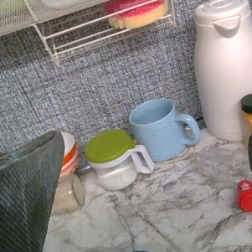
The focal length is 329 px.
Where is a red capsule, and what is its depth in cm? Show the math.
Location: (247, 195)
Edges: (244, 179), (249, 211)
Size in the image = sqrt((249 - 244)^2 + (211 - 179)^2) = 32 px
Real size ≈ 4.6 cm
Distance from the camera = focal length * real size / size in the image = 329 * 4.6 / 32 = 47.3 cm
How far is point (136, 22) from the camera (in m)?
0.490
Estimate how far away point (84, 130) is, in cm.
69.4
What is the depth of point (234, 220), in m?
0.480
